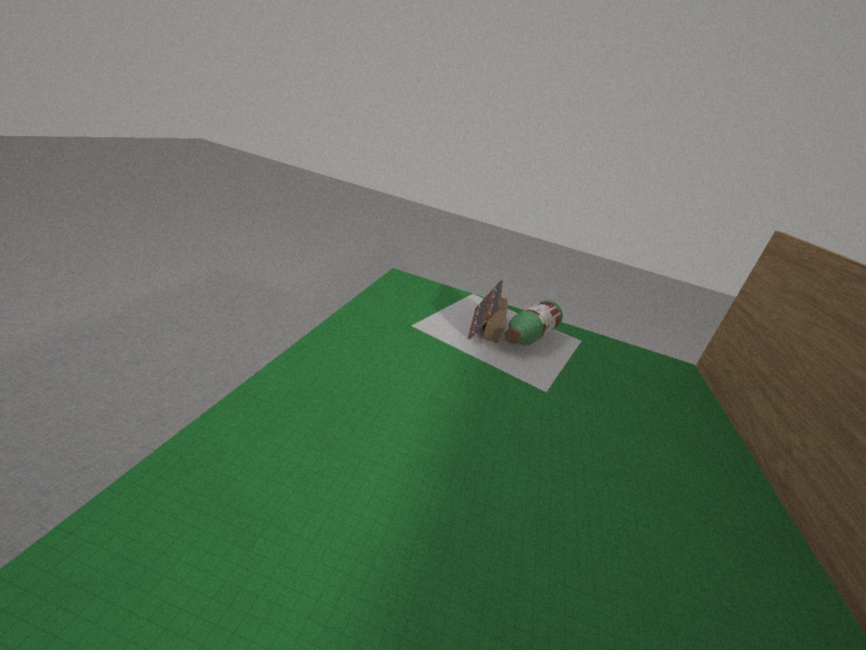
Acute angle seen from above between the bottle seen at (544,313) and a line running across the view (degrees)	54
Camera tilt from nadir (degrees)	64
